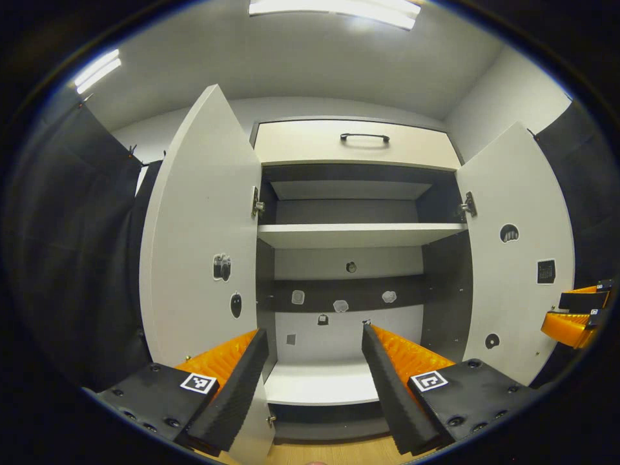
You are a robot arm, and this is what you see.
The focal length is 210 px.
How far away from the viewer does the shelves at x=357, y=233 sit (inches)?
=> 16.8in.
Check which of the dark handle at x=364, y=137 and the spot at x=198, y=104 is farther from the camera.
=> The dark handle at x=364, y=137.
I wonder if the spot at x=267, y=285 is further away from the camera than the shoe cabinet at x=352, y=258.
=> No.
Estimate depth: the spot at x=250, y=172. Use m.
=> 0.365m.
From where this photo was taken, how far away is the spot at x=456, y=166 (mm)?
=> 377mm.
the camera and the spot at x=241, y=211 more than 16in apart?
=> No.
